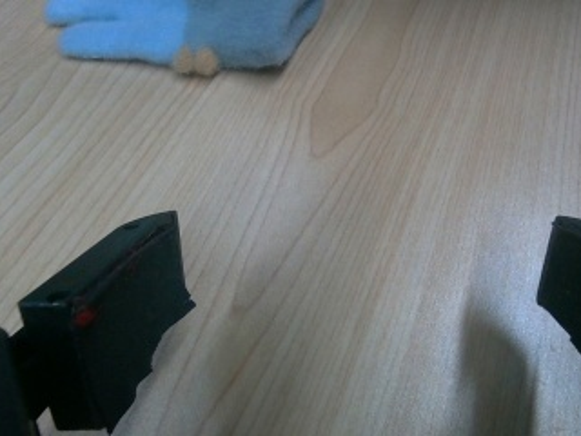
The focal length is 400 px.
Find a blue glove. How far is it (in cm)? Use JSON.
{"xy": [186, 31], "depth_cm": 15.8}
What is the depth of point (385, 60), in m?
0.164
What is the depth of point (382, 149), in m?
0.140
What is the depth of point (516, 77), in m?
0.157
